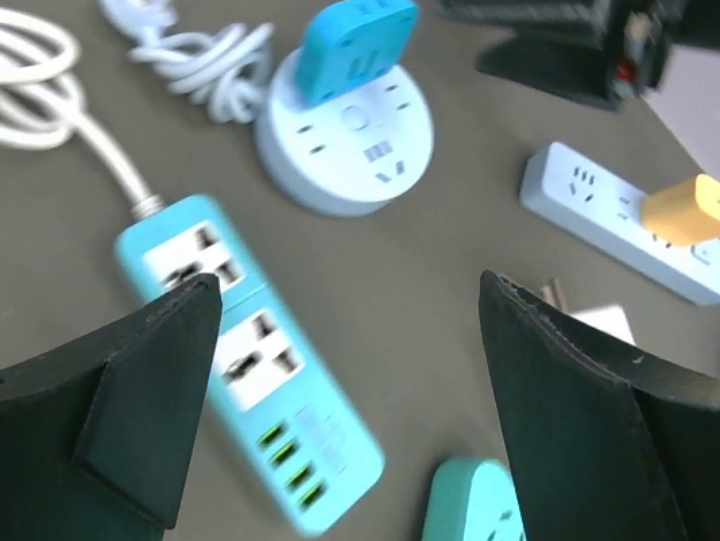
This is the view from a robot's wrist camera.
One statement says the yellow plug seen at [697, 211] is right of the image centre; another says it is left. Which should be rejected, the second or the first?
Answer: The second.
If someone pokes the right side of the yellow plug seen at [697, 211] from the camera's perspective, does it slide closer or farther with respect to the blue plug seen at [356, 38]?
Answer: Closer.
